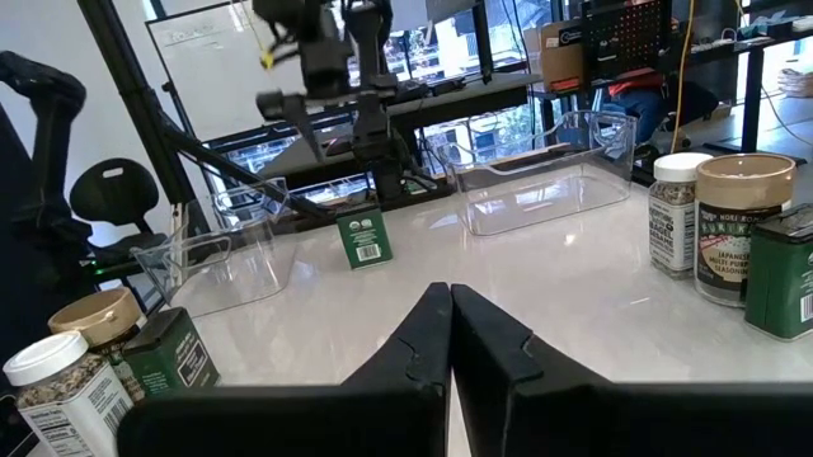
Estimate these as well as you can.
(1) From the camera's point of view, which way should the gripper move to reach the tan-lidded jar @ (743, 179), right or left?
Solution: right
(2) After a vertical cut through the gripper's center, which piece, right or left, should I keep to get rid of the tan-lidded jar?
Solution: left
